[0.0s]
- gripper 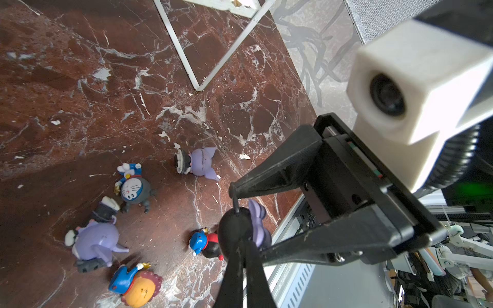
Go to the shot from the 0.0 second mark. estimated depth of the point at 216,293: 10 in
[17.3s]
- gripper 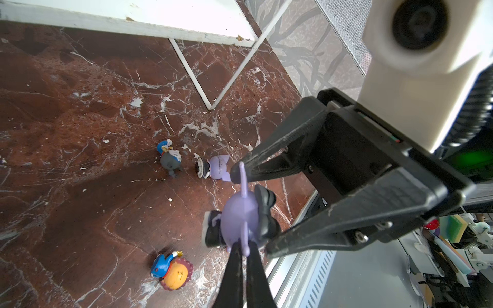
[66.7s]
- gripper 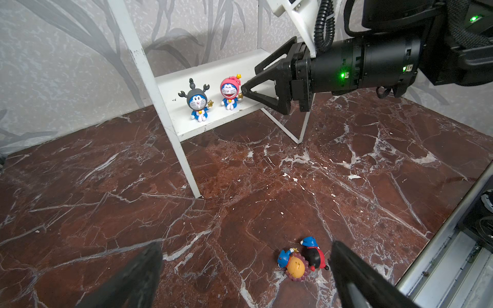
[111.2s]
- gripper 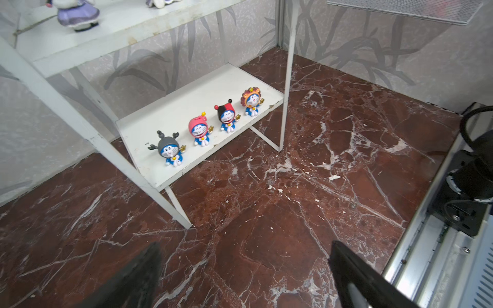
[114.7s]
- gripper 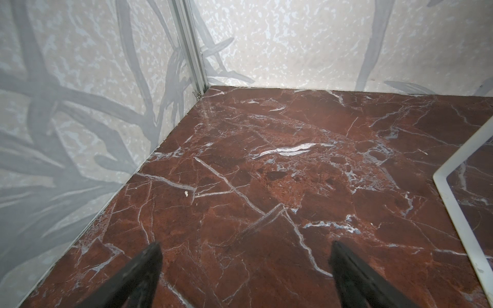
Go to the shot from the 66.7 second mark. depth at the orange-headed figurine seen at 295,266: 10 in
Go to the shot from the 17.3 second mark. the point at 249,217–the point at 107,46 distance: 14 in
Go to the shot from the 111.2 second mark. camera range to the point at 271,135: 20 in
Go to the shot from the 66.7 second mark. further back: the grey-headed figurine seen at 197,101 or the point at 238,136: the point at 238,136
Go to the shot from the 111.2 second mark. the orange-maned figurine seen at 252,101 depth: 12 in
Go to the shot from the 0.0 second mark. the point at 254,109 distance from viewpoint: 16 in
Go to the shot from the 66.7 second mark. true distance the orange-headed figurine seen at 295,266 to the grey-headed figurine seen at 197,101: 11 in
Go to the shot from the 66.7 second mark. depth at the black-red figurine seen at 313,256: 11 in
